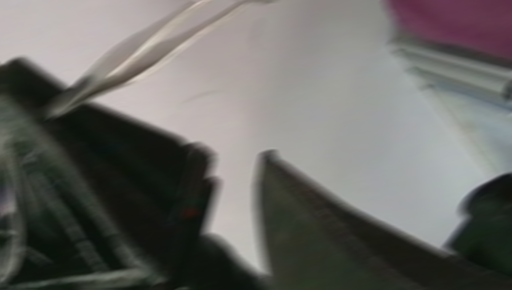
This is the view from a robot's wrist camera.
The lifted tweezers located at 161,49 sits 16.0 cm from the camera.
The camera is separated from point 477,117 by 71.8 cm.
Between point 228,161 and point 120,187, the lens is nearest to point 120,187.
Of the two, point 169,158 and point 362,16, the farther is point 362,16.
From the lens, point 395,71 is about 76.8 cm away.
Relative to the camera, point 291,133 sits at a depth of 75.1 cm.
